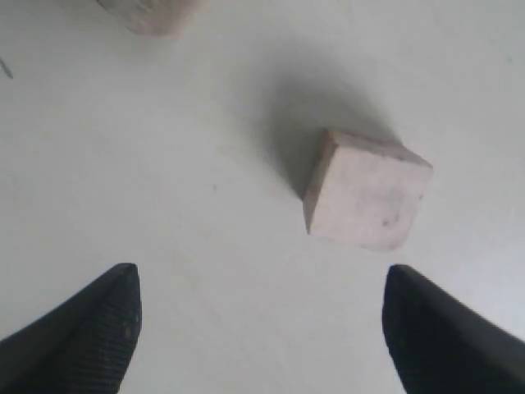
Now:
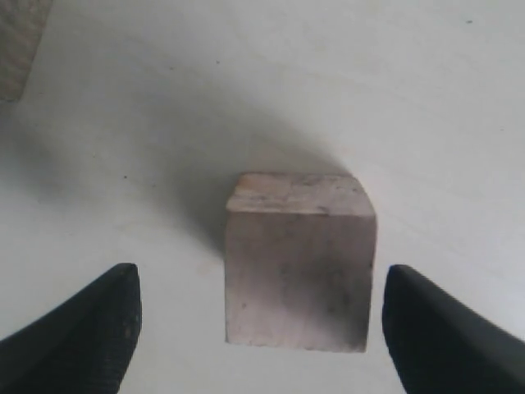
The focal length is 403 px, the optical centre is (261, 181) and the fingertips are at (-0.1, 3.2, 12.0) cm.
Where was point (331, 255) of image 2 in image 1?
[397, 187]
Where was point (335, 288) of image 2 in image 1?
[393, 209]
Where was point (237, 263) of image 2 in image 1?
[333, 181]
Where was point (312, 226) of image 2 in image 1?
[390, 166]
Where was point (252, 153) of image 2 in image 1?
[338, 115]
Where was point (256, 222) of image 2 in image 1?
[355, 156]
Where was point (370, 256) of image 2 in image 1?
[422, 192]
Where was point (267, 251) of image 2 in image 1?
[357, 176]
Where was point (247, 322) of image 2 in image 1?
[327, 221]
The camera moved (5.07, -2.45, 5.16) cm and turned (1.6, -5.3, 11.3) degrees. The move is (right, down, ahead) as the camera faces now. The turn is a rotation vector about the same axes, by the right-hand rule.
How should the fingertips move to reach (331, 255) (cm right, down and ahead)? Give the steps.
In image 1: (397, 187)
Lens distortion: small
Corrected for the turn = (397, 187) rotated by (-1.6, 5.3, -11.3) degrees = (439, 167)
Parallax in x = 439 - 331 = 108 px
Pixels from centre = 439 - 261 = 178 px
Depth = (focal length * move right - pixels from centre * move ahead) / parallax = (403 * 5.07 - 178 * 5.16) / 108 = (2043.21 - 918.48) / 108 = 1124.73 / 108 = 10.4 cm
Right of the camera = (x - centre x) * depth / focal length = (331 - 261) * 10.4 / 403 = 1.8 cm
Down from the camera = (y - centre y) * depth / focal length = (255 - 181) * 10.4 / 403 = 1.9 cm
Offset = (right, down, depth) - fingertips = (1.8, 1.9, 10.4) - (-0.1, 3.2, 12.0) = (1.9, -1.3, -1.6) cm
Between the fingers? no
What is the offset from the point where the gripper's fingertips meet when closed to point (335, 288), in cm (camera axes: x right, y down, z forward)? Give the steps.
In image 1: (393, 209)
Lens distortion: small
Corrected for the turn = (393, 209) rotated by (-1.6, 5.3, -11.3) degrees = (440, 190)
Parallax in x = 440 - 335 = 105 px
Pixels from centre = 440 - 261 = 179 px
Depth = (focal length * move right - pixels from centre * move ahead) / parallax = (403 * 5.07 - 179 * 5.16) / 105 = (2043.21 - 923.64) / 105 = 1119.57 / 105 = 10.7 cm
Right of the camera = (x - centre x) * depth / focal length = (335 - 261) * 10.7 / 403 = 2.0 cm
Down from the camera = (y - centre y) * depth / focal length = (288 - 181) * 10.7 / 403 = 2.8 cm
Offset = (right, down, depth) - fingertips = (2.0, 2.8, 10.7) - (-0.1, 3.2, 12.0) = (2.1, -0.4, -1.3) cm
Between the fingers? yes
